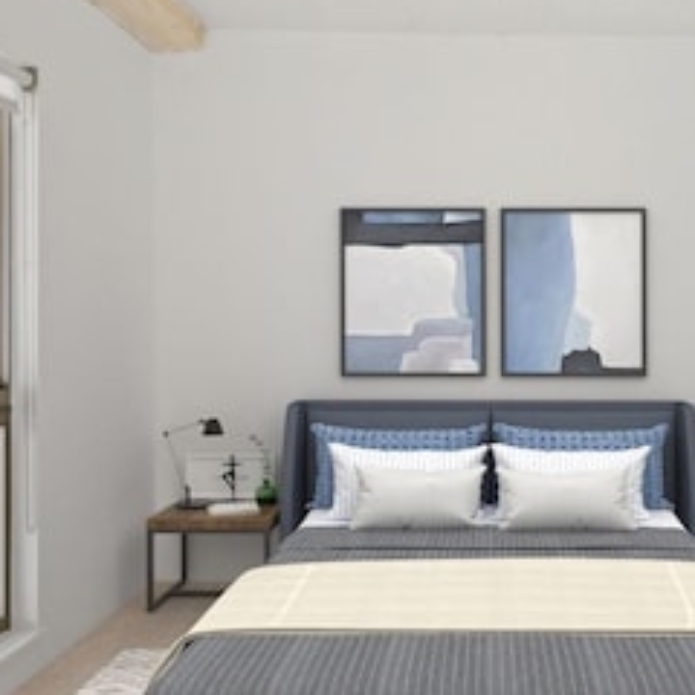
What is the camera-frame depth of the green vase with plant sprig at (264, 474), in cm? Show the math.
Edges: (260, 437), (265, 505)
Physical size across the view ≈ 32.6 cm
Size in pixels = √((265 - 260)² + (505 - 437)²) = 68 px
Focal length ≈ 1160 px
Depth = focal length × physical size / size in pixels = 1160 × 32.6 / 68 = 556.1 cm
